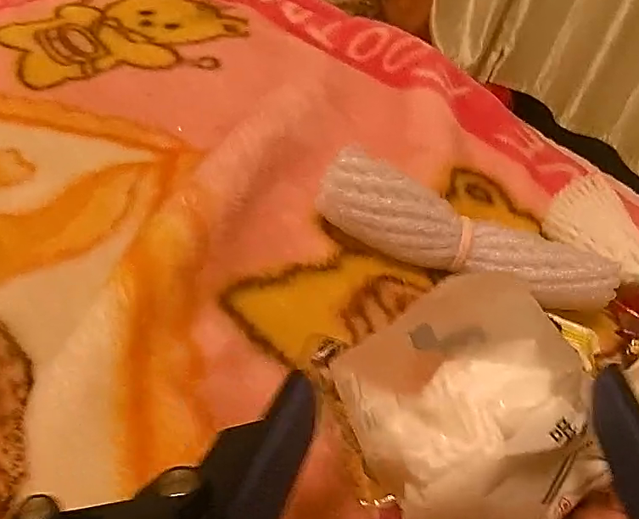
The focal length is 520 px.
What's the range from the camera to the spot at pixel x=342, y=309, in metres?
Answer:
0.221
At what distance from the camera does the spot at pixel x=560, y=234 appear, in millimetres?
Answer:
279
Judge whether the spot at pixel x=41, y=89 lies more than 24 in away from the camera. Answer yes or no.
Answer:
no
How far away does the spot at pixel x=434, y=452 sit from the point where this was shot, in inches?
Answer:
3.8
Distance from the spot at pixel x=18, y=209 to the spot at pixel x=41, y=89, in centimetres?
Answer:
12.7
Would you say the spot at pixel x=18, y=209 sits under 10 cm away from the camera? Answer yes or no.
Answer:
no
